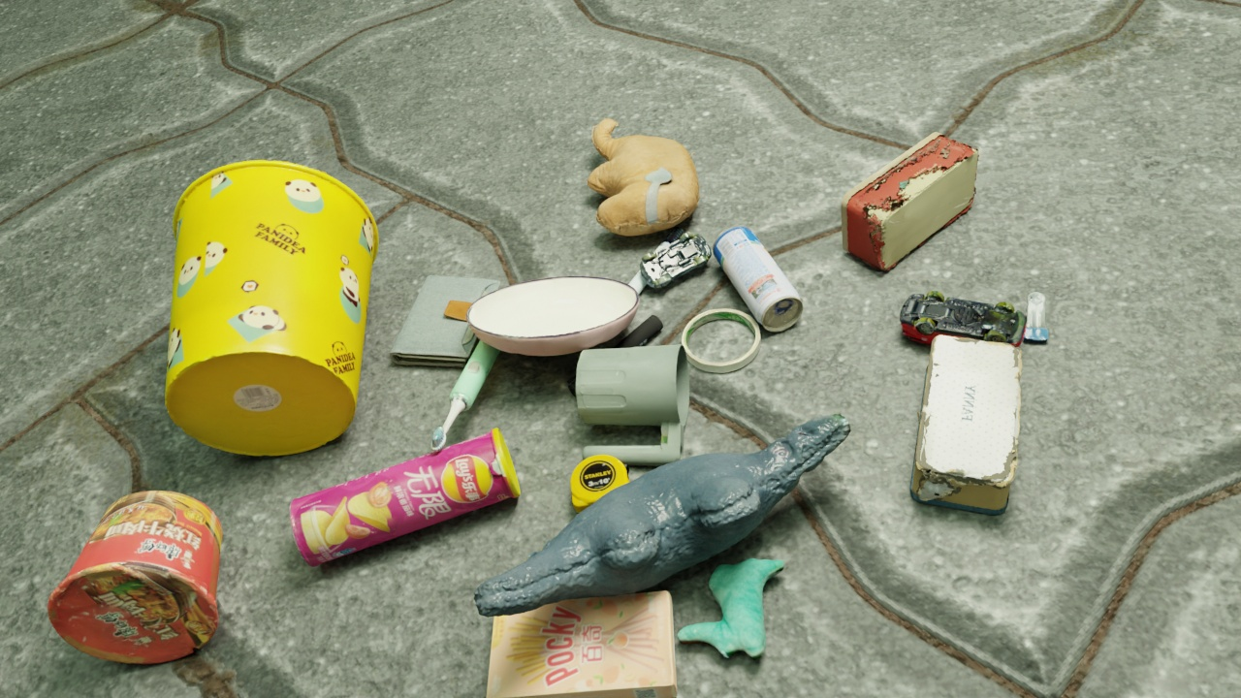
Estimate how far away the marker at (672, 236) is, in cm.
107.3
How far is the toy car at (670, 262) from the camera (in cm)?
105.3
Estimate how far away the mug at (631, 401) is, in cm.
90.0
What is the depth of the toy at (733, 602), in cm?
75.5
